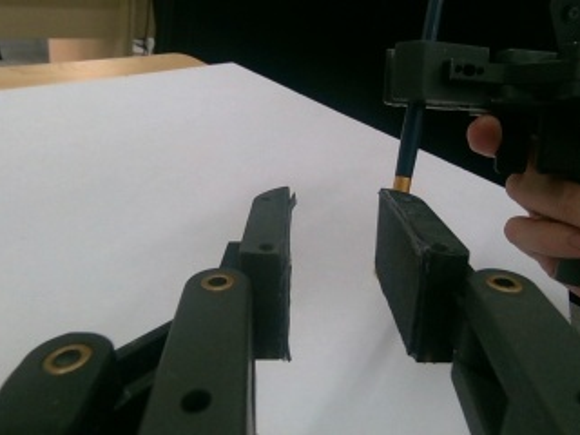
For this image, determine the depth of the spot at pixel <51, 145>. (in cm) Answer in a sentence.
From the viewpoint of this photo, the spot at pixel <51, 145> is 30.4 cm away.

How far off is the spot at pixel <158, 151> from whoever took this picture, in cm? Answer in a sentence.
The camera depth at the spot at pixel <158, 151> is 34.0 cm.

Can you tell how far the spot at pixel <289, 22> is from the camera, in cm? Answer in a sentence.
The distance between the lens and the spot at pixel <289, 22> is 109.7 cm.

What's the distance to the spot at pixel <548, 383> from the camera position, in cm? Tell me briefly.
The spot at pixel <548, 383> sits 4.9 cm from the camera.

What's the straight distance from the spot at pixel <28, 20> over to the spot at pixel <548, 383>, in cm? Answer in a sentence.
As the crow flies, the spot at pixel <28, 20> to the spot at pixel <548, 383> is 183.0 cm.

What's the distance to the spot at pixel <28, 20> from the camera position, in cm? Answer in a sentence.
From the look of it, the spot at pixel <28, 20> is 141.6 cm from the camera.

